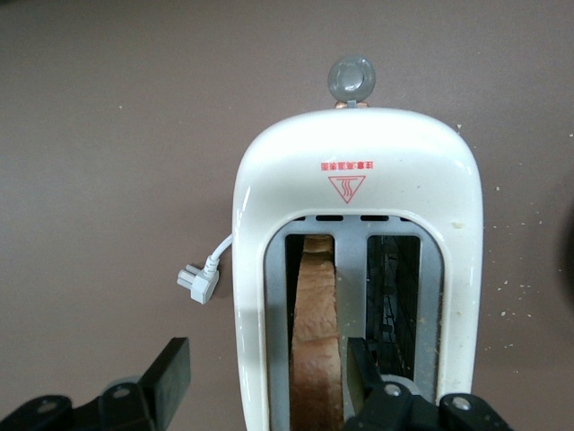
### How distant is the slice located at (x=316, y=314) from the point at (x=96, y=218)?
About 321 mm apart.

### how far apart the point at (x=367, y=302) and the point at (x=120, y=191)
Around 291 mm, point to point.

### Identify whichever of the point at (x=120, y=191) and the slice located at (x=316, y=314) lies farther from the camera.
That's the point at (x=120, y=191).

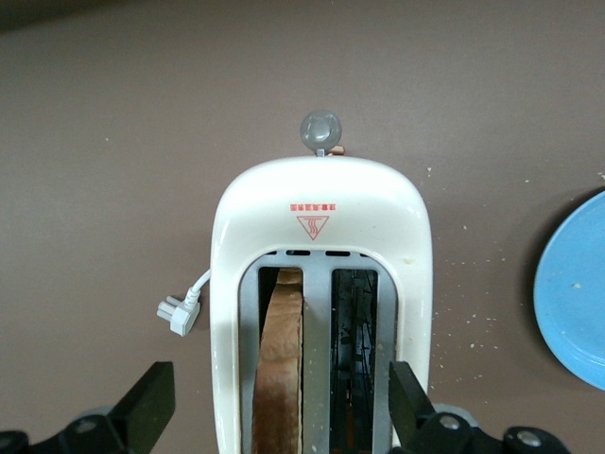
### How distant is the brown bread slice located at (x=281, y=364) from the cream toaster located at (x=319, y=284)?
About 59 mm apart.

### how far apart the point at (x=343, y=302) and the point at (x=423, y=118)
Around 206 mm, point to point.

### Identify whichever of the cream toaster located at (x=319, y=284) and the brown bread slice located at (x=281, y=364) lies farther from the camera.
That's the cream toaster.

